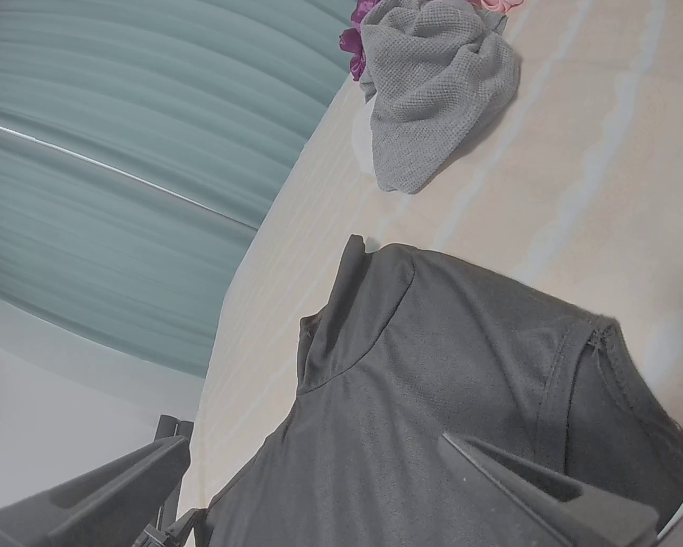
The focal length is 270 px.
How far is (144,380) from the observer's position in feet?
6.141

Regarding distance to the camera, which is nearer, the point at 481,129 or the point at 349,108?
the point at 481,129

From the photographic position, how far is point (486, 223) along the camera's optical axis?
172 millimetres

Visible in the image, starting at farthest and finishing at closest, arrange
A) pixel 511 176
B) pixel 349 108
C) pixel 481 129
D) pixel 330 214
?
1. pixel 349 108
2. pixel 330 214
3. pixel 481 129
4. pixel 511 176

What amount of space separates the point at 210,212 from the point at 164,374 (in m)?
1.598

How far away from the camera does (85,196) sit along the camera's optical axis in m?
1.205

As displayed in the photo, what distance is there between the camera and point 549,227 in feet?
0.436

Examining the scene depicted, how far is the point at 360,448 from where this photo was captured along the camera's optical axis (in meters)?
0.173

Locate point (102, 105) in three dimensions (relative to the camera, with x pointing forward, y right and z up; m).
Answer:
(0.999, -1.205, 0.936)

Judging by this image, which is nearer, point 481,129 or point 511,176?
point 511,176

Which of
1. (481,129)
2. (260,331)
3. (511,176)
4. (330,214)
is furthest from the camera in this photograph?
(260,331)

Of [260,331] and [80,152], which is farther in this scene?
[80,152]

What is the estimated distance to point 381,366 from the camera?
0.198 metres

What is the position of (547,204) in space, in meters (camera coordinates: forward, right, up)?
(0.138, 0.118, 0.041)

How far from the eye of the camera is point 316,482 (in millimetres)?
189

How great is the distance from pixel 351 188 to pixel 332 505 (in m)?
0.387

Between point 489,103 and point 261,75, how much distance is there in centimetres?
140.4

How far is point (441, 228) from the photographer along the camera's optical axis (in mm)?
208

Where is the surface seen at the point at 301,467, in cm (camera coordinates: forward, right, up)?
(21.5, -3.4, -17.9)

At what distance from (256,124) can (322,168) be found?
950mm

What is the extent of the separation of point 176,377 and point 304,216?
2.325m

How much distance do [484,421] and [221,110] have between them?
5.160ft

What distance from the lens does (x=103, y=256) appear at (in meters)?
1.420
